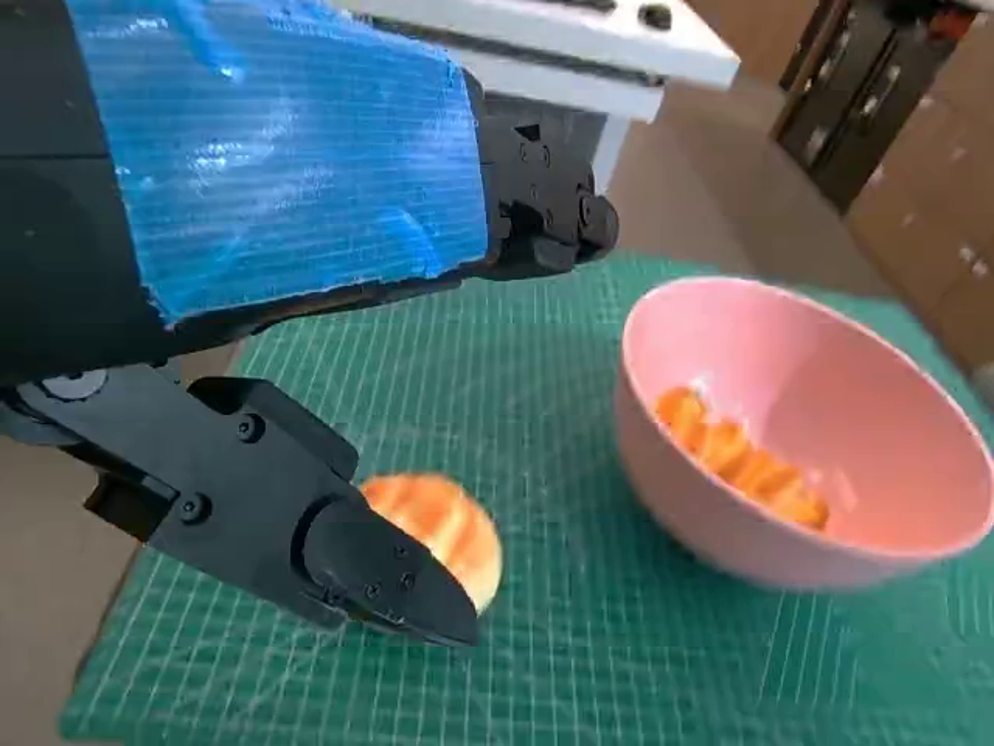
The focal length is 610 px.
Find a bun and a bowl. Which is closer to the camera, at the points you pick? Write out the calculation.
Bun: at (451, 527), depth ≈ 27.1 cm
Bowl: at (872, 467), depth ≈ 34.3 cm
Compare the depths: 27.1 < 34.3
Closer to the camera: bun
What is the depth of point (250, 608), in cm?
26.7
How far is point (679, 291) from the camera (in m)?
0.360
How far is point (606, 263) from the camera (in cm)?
54.5
